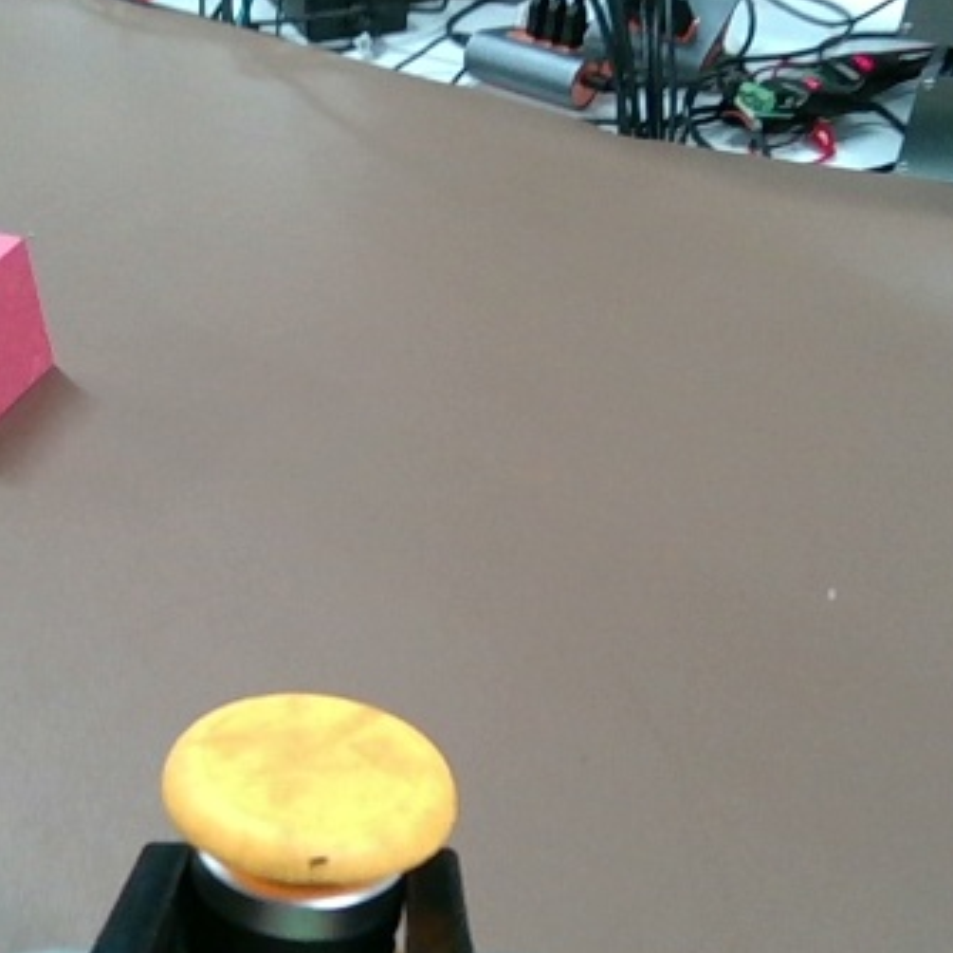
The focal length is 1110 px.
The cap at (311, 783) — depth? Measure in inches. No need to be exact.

~6 in

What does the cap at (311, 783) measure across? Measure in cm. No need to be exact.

~4 cm

